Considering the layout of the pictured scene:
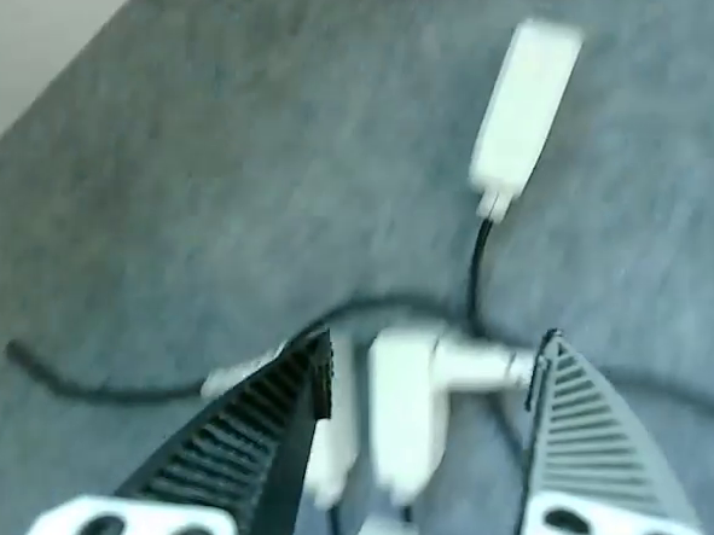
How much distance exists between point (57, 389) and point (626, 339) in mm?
253

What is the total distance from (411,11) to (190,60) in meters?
0.101

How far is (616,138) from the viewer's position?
0.190 meters

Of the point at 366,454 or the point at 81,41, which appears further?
the point at 81,41

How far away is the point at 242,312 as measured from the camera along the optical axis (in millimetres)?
235

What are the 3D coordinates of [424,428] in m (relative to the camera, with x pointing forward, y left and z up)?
(0.180, -0.022, -0.053)

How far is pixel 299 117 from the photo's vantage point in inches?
9.01

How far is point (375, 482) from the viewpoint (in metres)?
0.213

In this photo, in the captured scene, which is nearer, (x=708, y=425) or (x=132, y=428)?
(x=708, y=425)

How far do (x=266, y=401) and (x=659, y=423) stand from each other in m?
0.145

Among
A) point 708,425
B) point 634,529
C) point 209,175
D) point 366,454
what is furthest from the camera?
point 209,175

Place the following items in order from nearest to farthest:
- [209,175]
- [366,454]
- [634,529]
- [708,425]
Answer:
1. [634,529]
2. [708,425]
3. [366,454]
4. [209,175]

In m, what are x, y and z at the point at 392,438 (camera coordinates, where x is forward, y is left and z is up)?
(0.183, -0.012, -0.058)

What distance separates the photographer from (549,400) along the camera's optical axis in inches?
3.90

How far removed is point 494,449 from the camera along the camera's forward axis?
199 millimetres

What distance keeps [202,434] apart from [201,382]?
154 mm

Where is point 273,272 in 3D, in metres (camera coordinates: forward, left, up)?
(0.231, 0.035, -0.002)

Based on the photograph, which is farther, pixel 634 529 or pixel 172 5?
pixel 172 5

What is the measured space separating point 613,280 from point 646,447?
0.113 meters

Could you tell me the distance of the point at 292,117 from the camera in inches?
9.04

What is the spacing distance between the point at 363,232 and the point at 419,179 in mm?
31

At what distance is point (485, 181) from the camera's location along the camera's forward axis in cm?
18.1

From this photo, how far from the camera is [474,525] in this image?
0.658 ft
